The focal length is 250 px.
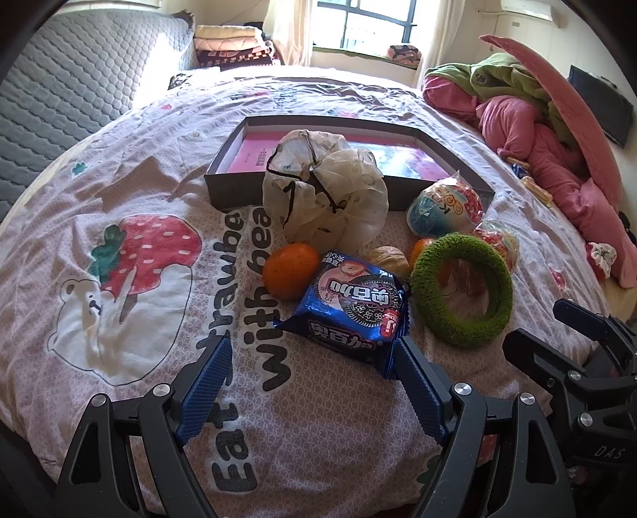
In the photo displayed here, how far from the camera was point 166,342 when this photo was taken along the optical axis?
122mm

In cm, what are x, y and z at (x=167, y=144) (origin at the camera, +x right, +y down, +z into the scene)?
(-22.4, -19.7, 28.8)

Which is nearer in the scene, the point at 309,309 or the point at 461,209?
the point at 309,309

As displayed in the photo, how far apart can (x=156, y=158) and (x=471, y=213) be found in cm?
35.6

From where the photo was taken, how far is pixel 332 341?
0.419 ft

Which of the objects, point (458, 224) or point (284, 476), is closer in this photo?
point (284, 476)

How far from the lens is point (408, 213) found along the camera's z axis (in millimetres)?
195

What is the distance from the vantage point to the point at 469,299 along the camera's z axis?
16.3 cm

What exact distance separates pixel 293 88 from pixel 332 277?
0.737 m

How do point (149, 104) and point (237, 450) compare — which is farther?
point (149, 104)

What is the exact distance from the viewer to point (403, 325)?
0.133 m

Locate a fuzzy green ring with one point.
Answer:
(462, 291)

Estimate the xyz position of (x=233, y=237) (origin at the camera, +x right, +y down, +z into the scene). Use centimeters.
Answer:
(-6.2, -2.7, 17.9)

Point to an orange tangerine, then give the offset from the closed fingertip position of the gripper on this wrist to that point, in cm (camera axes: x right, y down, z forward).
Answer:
(289, 271), offset (-1.5, -3.6, 1.5)

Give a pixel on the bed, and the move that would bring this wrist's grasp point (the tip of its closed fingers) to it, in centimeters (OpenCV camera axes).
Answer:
(120,167), offset (-28.4, -18.9, 11.9)

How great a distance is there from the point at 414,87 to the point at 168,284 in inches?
131.50

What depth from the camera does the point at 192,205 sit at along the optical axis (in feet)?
0.673

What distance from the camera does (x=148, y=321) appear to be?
12.7cm

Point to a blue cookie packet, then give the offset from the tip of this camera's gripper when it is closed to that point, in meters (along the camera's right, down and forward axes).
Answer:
[354, 307], offset (0.021, -0.017, -0.004)

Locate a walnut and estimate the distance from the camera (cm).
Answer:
(390, 259), 16.2 cm

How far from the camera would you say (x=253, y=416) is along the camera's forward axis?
0.353ft

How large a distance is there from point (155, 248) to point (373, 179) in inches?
6.58

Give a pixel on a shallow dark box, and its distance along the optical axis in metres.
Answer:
(235, 187), 0.194 metres
